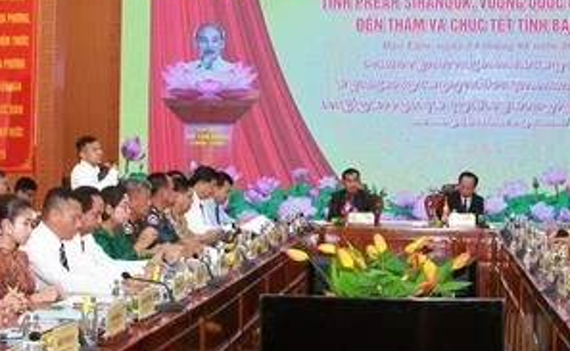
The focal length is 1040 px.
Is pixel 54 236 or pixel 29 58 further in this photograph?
pixel 29 58

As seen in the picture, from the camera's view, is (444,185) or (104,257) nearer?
(104,257)

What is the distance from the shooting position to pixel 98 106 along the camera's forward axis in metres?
8.38

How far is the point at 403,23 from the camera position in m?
8.00

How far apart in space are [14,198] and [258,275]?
1.35 meters

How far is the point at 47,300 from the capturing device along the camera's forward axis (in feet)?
11.0

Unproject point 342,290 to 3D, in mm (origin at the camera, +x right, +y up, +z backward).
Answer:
(161, -320, -2907)

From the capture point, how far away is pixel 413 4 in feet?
26.2

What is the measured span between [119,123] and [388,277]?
18.7 feet

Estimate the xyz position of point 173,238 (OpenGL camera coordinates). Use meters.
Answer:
(-0.60, -0.34, -5.79)

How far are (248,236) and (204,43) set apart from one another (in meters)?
3.13

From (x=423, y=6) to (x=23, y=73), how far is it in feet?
10.0

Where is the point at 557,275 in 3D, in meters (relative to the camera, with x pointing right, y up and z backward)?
(1.06, -0.39, -4.00)

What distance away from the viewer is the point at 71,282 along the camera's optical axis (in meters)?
3.85

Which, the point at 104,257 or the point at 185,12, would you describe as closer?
the point at 104,257

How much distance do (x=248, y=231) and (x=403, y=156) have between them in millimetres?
2497

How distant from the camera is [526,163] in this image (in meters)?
7.81

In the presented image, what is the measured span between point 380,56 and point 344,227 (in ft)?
6.68

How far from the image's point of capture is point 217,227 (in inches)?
253

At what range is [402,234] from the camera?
243 inches

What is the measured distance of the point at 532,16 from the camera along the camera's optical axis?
7.82 meters
